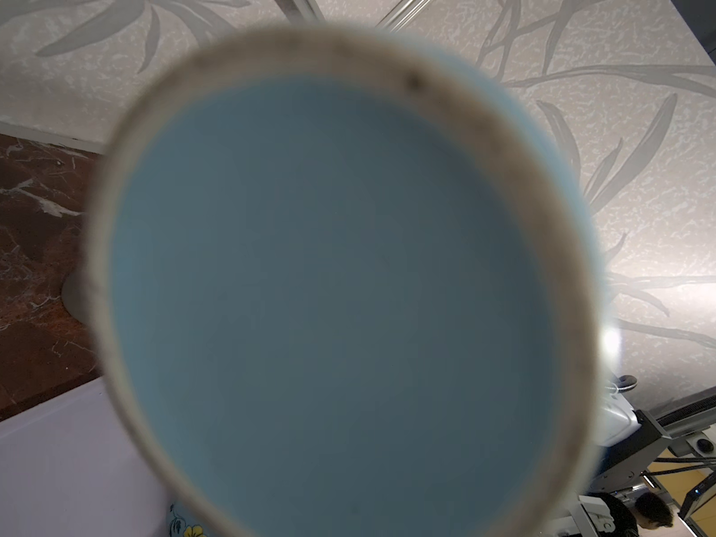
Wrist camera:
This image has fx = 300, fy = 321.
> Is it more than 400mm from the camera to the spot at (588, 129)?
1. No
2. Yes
2. Yes
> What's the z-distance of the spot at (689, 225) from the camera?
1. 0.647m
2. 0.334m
1. 0.647m
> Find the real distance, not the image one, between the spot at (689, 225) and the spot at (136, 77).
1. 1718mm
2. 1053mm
2. 1053mm
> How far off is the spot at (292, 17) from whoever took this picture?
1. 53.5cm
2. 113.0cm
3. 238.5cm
1. 53.5cm
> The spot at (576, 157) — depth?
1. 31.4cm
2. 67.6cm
2. 67.6cm
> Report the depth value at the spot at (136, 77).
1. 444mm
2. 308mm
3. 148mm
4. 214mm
1. 444mm
